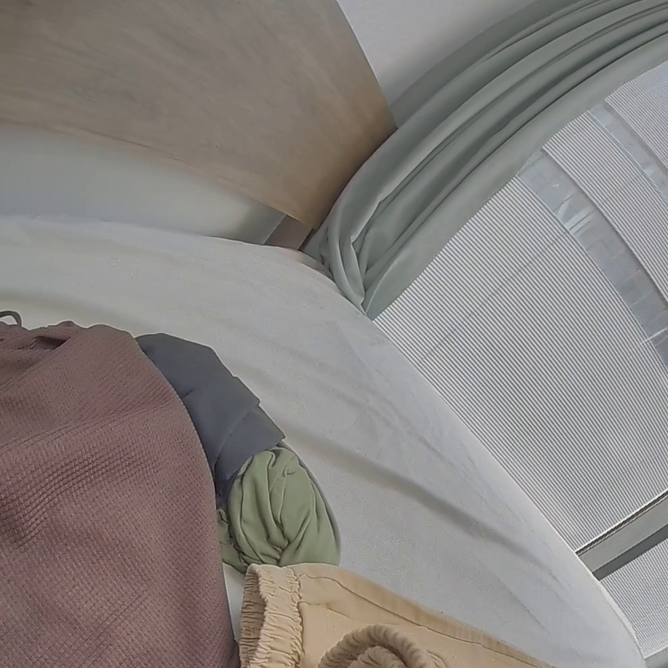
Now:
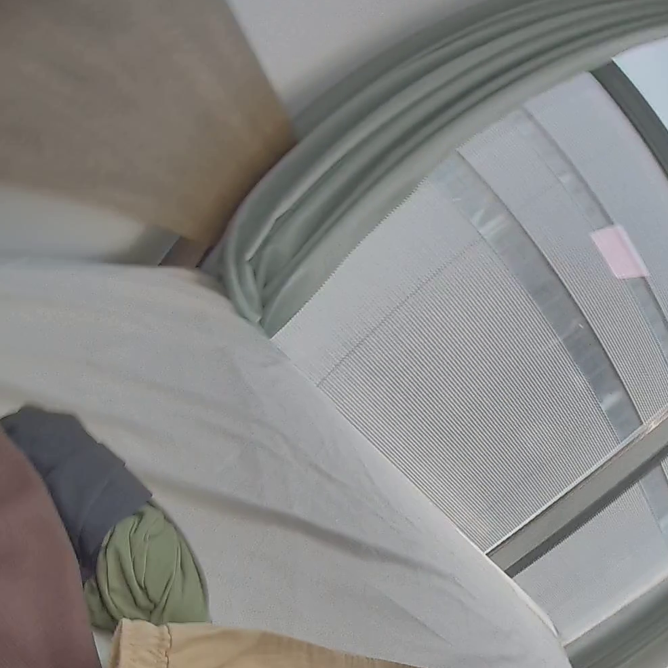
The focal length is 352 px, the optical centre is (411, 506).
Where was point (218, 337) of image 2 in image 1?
[325, 313]
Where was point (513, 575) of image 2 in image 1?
[599, 578]
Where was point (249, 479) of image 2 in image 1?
[367, 443]
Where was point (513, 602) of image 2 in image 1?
[601, 604]
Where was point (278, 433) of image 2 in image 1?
[387, 407]
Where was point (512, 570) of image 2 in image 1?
[597, 574]
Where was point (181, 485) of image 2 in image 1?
[306, 436]
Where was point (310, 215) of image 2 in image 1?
[413, 202]
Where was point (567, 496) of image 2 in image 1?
[657, 502]
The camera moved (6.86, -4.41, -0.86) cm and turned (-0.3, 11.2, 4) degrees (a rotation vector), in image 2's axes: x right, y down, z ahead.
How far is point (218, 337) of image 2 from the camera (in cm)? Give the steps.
In image 1: (325, 313)
Lens distortion: too large to triangulate
Depth by eye ≈ 67.5 cm
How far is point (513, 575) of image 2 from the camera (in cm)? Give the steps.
In image 1: (599, 578)
Lens distortion: too large to triangulate
Depth by eye ≈ 151.2 cm
